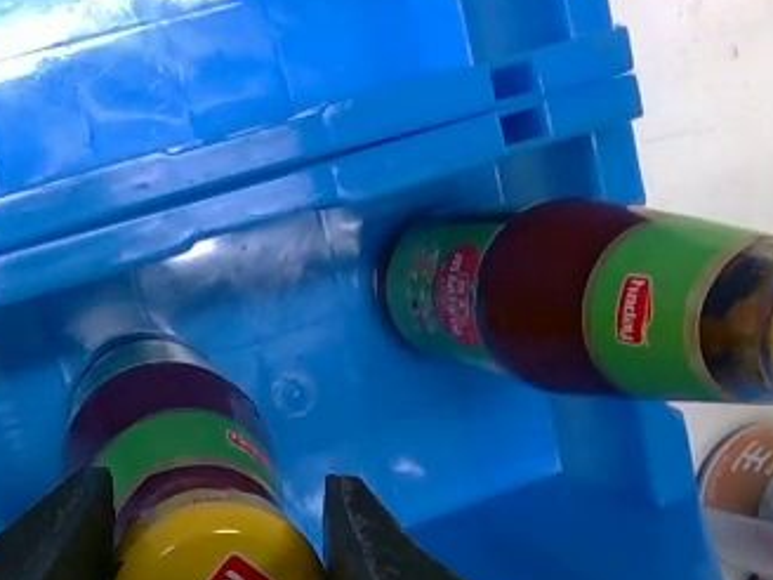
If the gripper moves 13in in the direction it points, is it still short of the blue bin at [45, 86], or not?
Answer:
No
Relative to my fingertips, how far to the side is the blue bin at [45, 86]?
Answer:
2.4in to the left
